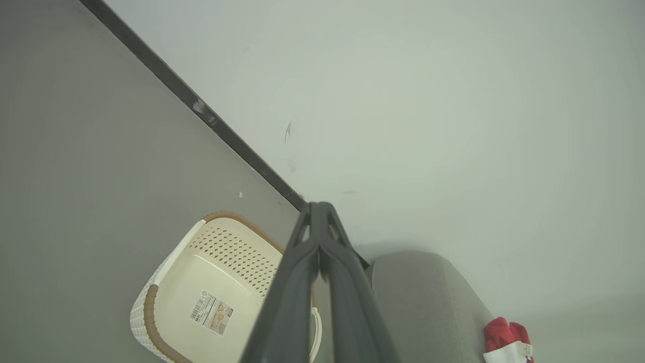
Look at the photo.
How distant is the point at [468, 339] from the red clothing at [506, 335] (centimetres)? Tell me briefly. Answer: About 10.2 cm, straight-line.
farther from camera: the point at [176, 128] or the point at [441, 202]? Answer in a sentence. Answer: That would be the point at [441, 202].
Q: distance between the point at [176, 128] and the point at [499, 223] (centimetres)? Answer in a sentence. Answer: That's roughly 90.1 cm.
Is the point at [499, 223] farther from the camera than the point at [468, 339], or is it the other way around? Answer in a sentence. Answer: The point at [499, 223], it's more distant.
The red clothing at [506, 335] is how far from the camera (centimetres)? Answer in a sentence. Answer: It's roughly 55.3 cm from the lens.
